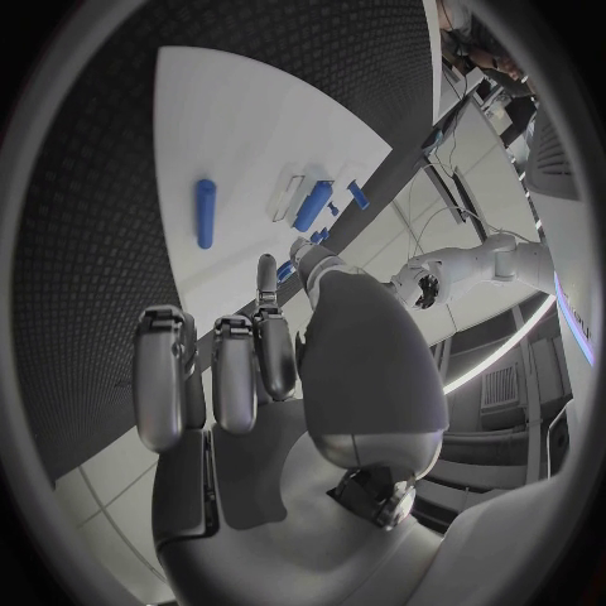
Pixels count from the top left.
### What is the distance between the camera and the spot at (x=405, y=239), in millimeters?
Approximately 1370 mm

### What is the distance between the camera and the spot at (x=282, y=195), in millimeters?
Approximately 157 mm

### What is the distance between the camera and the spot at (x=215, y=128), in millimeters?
Approximately 71 mm

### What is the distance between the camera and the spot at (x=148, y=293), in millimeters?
Approximately 128 mm

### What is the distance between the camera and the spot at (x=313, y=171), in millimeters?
Approximately 162 mm

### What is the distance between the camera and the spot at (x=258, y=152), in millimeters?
Approximately 107 mm

